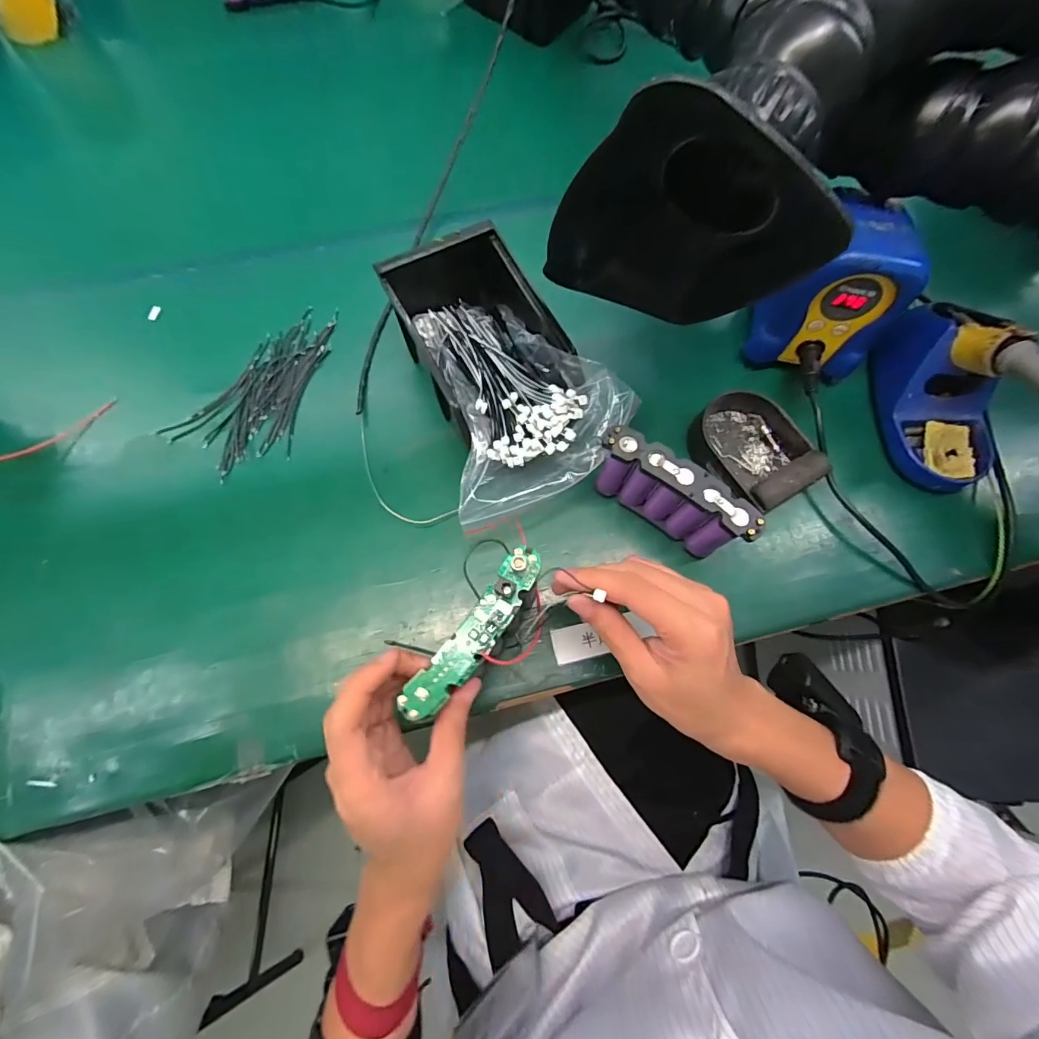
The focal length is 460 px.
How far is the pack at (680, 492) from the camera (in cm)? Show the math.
Opposite edges: (607, 438), (755, 538)
Physical span ≈ 13.3 cm
Apparent span = √((755 - 607)² + (538 - 438)²) = 179 px
Depth = focal length × physical span / apparent span = 460 × 13.3 / 179 = 34.2 cm
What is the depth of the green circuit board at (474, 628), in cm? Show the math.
Opposite edges: (538, 553), (404, 722)
Physical span ≈ 12.5 cm
Apparent span = √((538 - 404)² + (722 - 553)²) = 216 px
Depth = focal length × physical span / apparent span = 460 × 12.5 / 216 = 26.6 cm
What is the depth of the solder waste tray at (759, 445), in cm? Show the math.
Opposite edges: (708, 403), (799, 494)
Physical span ≈ 10.5 cm
Apparent span = √((799 - 708)² + (494 - 403)²) = 129 px
Depth = focal length × physical span / apparent span = 460 × 10.5 / 129 = 37.4 cm
